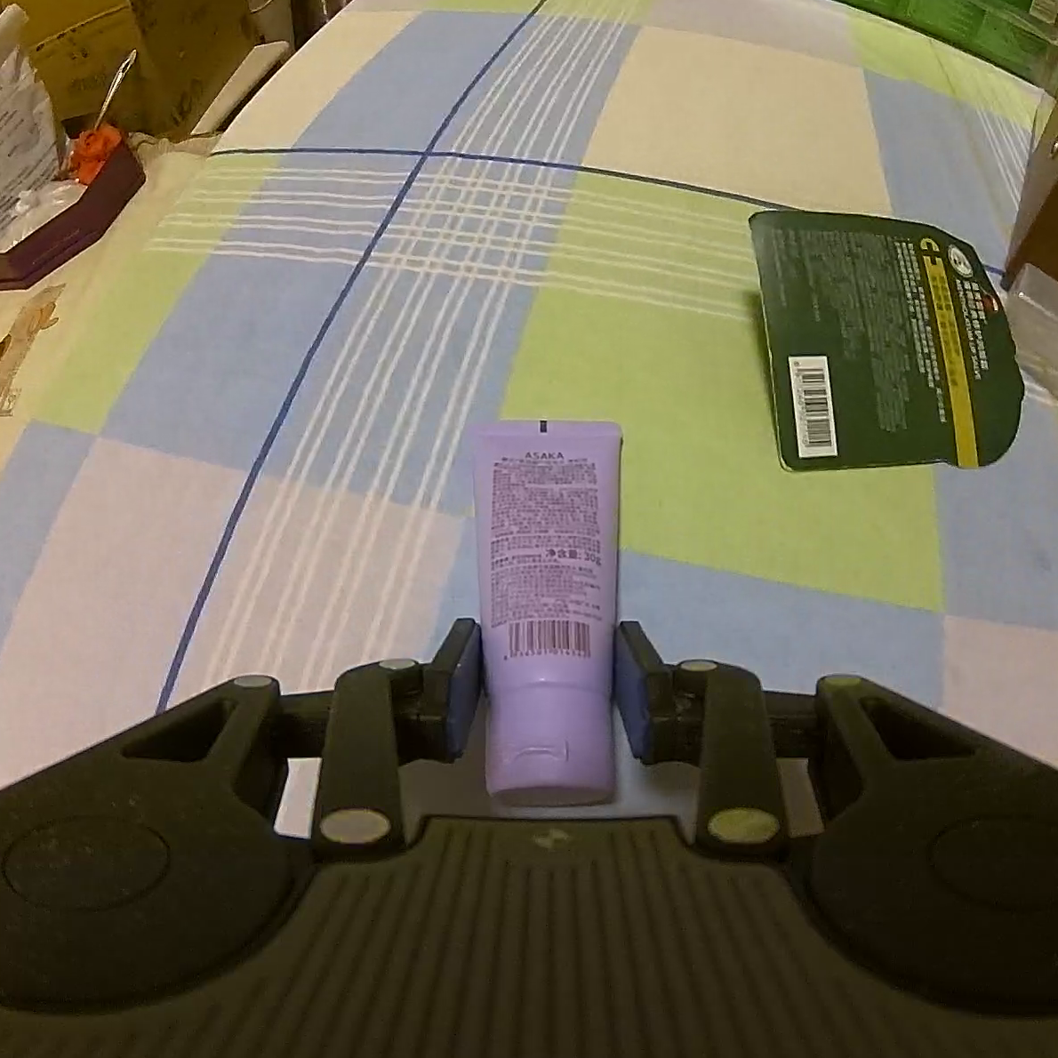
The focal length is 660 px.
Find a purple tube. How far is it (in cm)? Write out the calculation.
Location: (548, 587)
Endpoints: (480, 614), (617, 614)
Span in pixels = 617 - 480 = 137 px
Physical span ≈ 2.9 cm
Distance = focal length · physical span / span in pixels = 660 · 2.9 / 137 = 14.0 cm
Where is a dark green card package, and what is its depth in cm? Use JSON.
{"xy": [884, 342], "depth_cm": 19.7}
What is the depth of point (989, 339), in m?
0.202
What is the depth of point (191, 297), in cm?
23.5
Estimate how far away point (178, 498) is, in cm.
19.1
